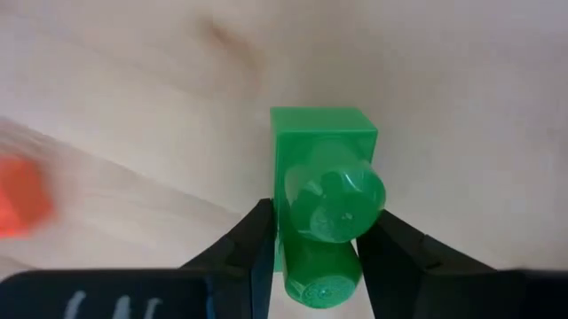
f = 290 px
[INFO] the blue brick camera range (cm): Not in view.
[INFO] pixel (201, 23) camera distance (cm): 10.1
[INFO] pixel (242, 205) to the green block at (324, 190) dist (cm): 7.3
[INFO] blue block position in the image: No blue block in this image.
